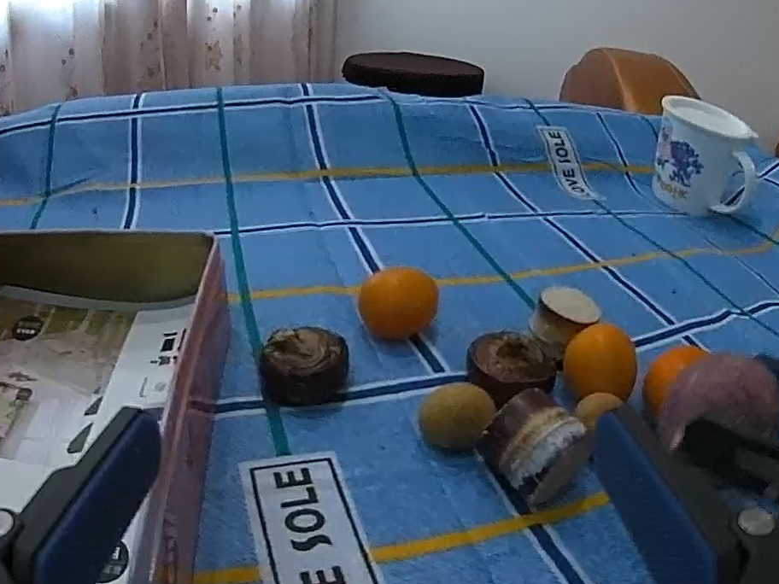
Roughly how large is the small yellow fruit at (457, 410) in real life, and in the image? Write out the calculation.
Physical span: about 2.8 cm
Edge pixels: (433, 446), (474, 385)
Apparent span = sqrt((474 - 433)^2 + (446 - 385)^2) = 73 px
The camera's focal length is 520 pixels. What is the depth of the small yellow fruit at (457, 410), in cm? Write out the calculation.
Distance from the camera = focal length * physical span / apparent span = 520 * 2.8 / 73 = 19.9 cm
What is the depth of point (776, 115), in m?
2.057
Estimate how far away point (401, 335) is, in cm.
25.0
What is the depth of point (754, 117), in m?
2.104
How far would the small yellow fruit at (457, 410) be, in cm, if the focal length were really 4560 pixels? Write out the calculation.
Distance from the camera = focal length * physical span / apparent span = 4560 * 2.8 / 73 = 174.9 cm
